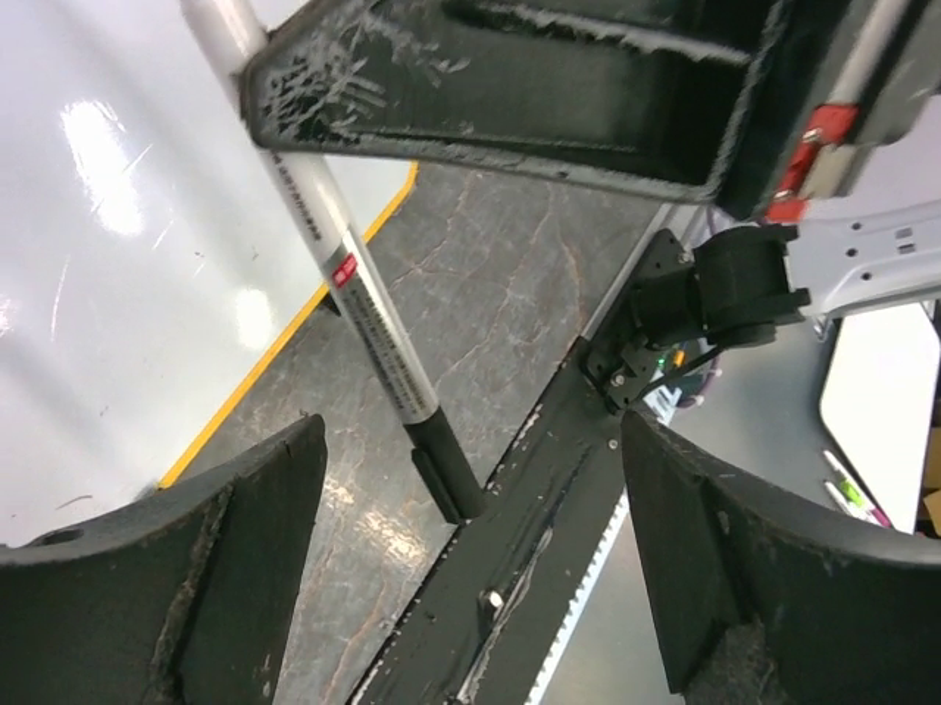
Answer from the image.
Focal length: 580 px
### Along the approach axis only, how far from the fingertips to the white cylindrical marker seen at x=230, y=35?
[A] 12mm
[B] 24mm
A

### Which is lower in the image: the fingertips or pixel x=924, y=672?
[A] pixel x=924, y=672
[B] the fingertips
A

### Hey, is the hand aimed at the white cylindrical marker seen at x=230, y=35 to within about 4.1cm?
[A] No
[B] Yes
A

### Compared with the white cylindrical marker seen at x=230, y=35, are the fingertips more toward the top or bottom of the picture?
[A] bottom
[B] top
A

